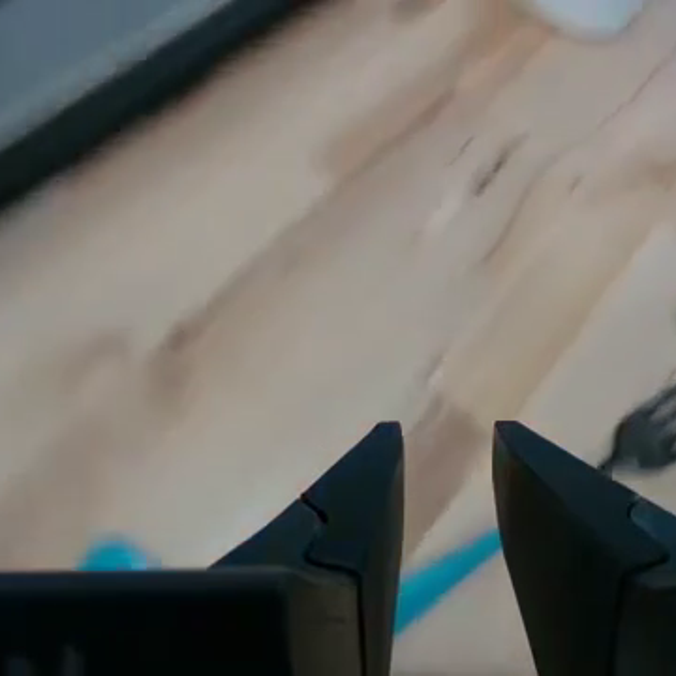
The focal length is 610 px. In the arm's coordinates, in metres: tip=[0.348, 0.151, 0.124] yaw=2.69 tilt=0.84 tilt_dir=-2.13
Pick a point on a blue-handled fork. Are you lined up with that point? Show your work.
Blue-handled fork: at (442, 575)
Spot straight below the gripper: (381, 560)
Offset right in the image ≈ 0.021 m
Offset up in the image ≈ -0.005 m
Image right, in the arm's axes = (cos(yaw), sin(yaw)) = (cos(2.69), sin(2.69)) = (-0.900, 0.436)
Image up, in the arm's axes = (-sin(yaw), cos(yaw)) = (-0.436, -0.900)
Move = offset right * image right + offset up * image up = 0.021 * (-0.900, 0.436) + (-0.005) * (-0.436, -0.900) = (-0.017, 0.014) m
Target = tip + move = (0.348, 0.151) + (-0.017, 0.014) = (0.331, 0.165) m
Length of the move = sqrt((-0.017)^2 + 0.014^2) = 0.022 m
Lined up (within 0.02 m)? 0.022 >= 0.02, so no
